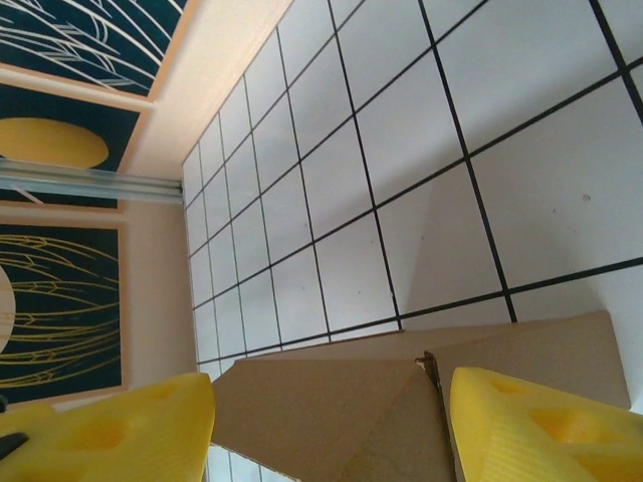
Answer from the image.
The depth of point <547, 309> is 24.1 cm.
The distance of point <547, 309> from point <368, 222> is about 17.1 cm.
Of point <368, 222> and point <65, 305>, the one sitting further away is point <65, 305>.
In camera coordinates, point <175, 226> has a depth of 87.6 cm.
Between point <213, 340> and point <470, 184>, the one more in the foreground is point <470, 184>.
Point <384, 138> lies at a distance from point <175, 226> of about 64.6 cm.
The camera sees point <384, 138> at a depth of 35.6 cm.
